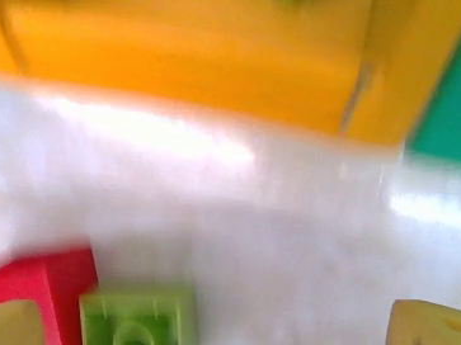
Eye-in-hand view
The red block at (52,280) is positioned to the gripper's left.
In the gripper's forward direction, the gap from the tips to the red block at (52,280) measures 1.8 in.
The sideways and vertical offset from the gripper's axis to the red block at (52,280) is 1.9 in to the left and 1.2 in down.
